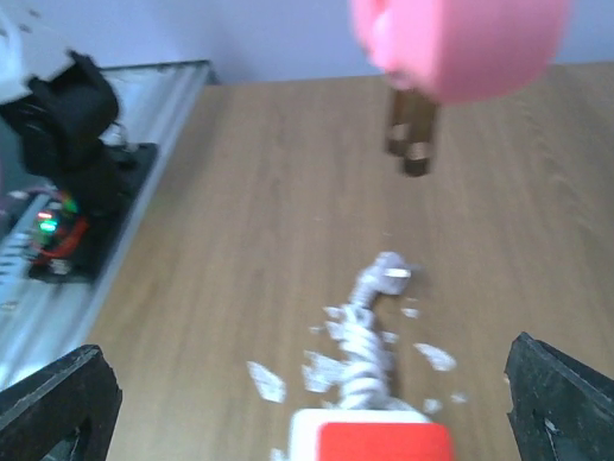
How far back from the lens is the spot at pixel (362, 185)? About 0.463m.
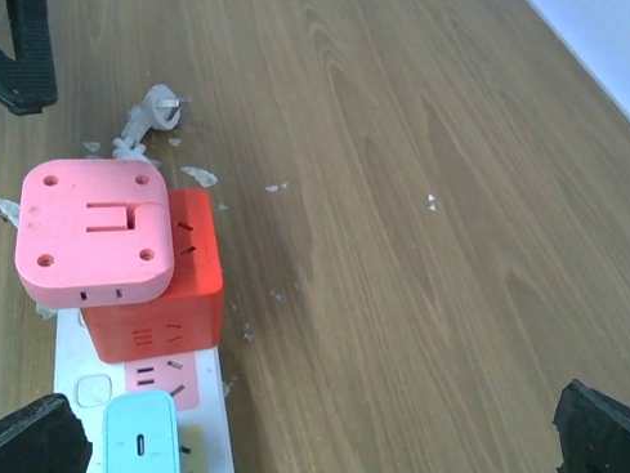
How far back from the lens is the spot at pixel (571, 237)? About 0.395m.
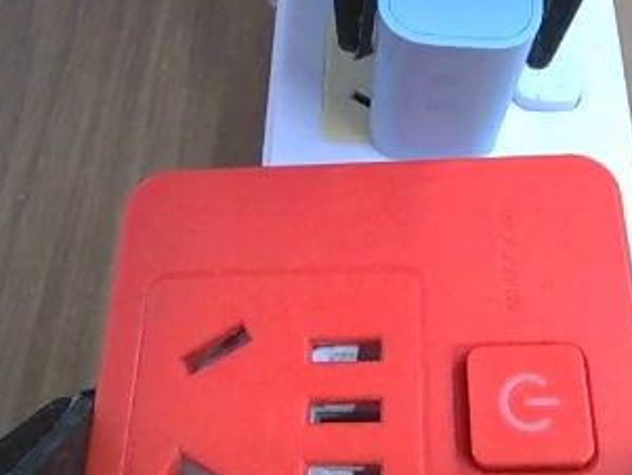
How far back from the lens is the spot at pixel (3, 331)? About 0.191m.
